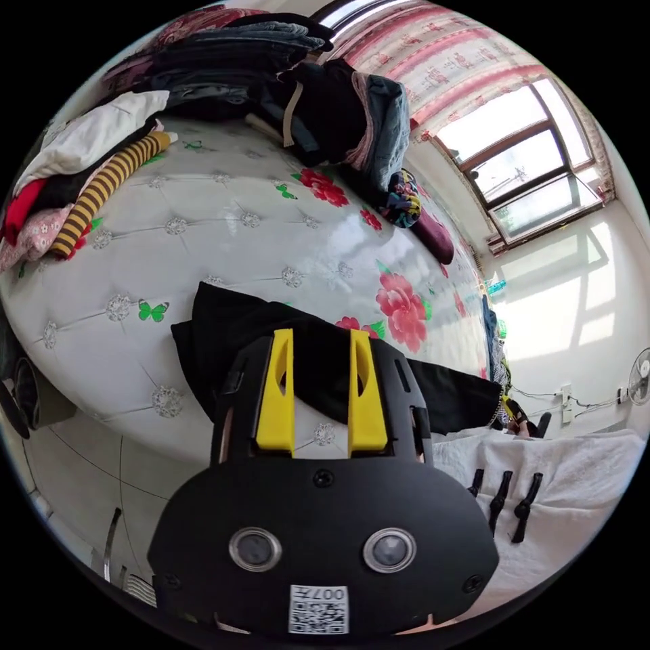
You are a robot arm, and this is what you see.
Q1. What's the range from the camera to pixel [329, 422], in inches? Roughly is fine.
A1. ~10 inches.

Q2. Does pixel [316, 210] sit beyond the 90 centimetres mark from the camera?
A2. Nope.

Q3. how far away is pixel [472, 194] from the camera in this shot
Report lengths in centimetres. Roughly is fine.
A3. ~135 centimetres.

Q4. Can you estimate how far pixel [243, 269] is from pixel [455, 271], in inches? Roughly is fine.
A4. ~46 inches.

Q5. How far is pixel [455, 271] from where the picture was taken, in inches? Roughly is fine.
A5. ~38 inches.

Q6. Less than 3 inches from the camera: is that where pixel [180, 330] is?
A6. Nope.

